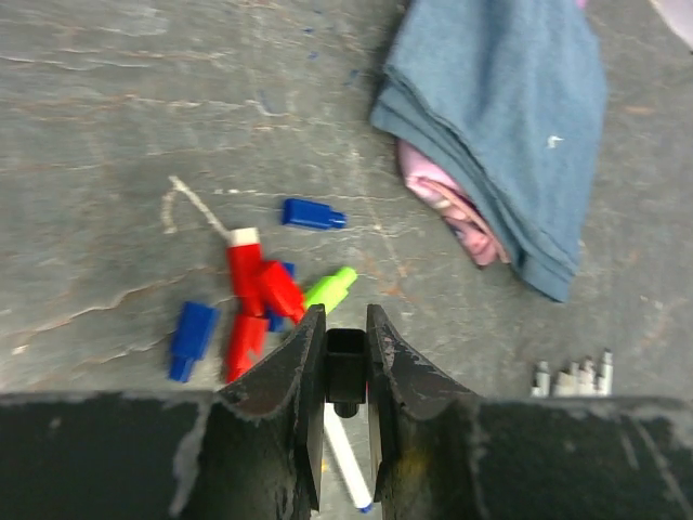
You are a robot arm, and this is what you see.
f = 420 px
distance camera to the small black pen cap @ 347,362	13 centimetres
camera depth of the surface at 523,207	27 centimetres
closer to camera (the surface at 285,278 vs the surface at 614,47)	The surface at 285,278
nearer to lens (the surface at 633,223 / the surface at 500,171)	The surface at 500,171
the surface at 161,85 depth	18 centimetres
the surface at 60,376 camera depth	16 centimetres
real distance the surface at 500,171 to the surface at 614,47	33 centimetres
